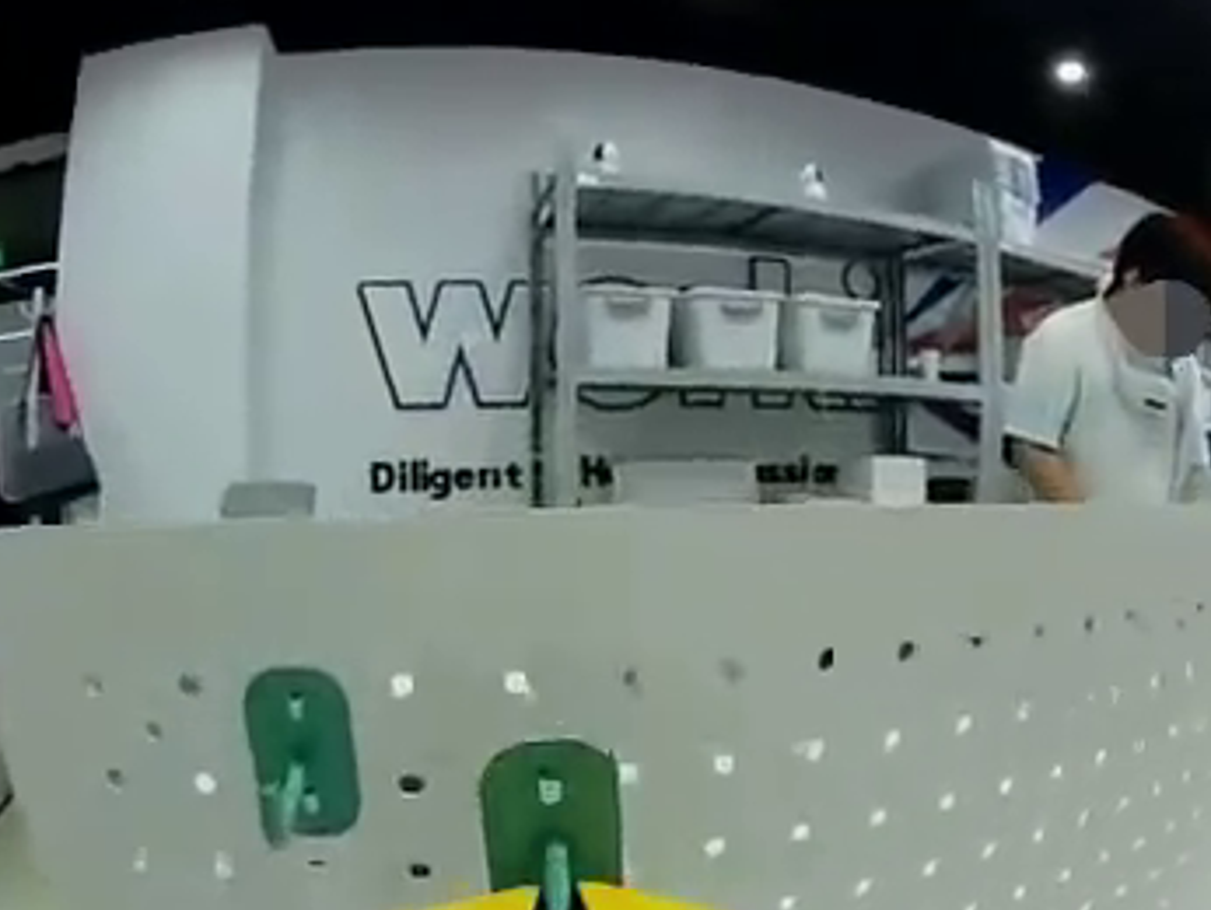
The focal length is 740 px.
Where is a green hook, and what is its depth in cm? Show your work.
Location: (551, 824)
Edge pixels: (487, 837), (616, 823)
Apparent size = √((616 - 487)² + (837 - 823)²) = 130 px
Real size ≈ 2.3 cm
Depth = focal length · real size / apparent size = 740 · 2.3 / 130 = 13.1 cm
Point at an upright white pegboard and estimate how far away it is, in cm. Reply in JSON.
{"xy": [946, 736], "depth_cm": 18.7}
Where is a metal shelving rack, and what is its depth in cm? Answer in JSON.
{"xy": [771, 383], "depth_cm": 207.0}
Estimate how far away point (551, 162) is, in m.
2.45
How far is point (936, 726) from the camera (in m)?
0.19
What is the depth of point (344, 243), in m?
2.39
